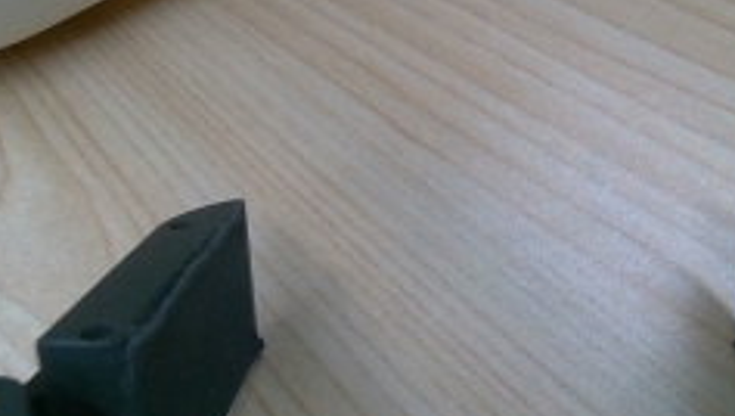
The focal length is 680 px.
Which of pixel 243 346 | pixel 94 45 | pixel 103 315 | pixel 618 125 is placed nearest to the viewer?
pixel 103 315

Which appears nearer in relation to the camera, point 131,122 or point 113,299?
point 113,299

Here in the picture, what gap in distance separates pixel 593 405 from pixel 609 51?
2.71 inches

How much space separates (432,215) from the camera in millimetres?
116

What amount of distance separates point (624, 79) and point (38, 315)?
0.365 ft

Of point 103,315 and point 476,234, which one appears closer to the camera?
point 103,315

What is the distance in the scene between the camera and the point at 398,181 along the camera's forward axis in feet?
0.39

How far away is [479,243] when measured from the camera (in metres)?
0.11

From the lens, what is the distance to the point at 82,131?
13.2 cm

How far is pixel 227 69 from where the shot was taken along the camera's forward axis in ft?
0.44

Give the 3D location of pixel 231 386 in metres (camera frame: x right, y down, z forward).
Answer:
(-0.016, 0.022, 0.085)

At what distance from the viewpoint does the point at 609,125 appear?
121 mm

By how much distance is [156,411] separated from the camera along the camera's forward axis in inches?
2.58

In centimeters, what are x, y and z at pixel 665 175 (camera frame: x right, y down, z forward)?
(5.3, -0.6, 11.5)

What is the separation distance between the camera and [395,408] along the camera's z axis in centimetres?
10.2

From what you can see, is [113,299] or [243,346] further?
[243,346]

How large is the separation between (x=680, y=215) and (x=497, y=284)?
34 mm

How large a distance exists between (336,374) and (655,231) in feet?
0.19

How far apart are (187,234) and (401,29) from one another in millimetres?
72

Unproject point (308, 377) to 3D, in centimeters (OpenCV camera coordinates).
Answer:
(-0.9, 2.6, 10.6)

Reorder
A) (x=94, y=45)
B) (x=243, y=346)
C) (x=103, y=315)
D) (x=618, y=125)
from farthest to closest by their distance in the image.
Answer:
(x=94, y=45)
(x=618, y=125)
(x=243, y=346)
(x=103, y=315)

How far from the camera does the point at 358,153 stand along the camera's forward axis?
124 mm

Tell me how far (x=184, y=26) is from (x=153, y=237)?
2.85 inches
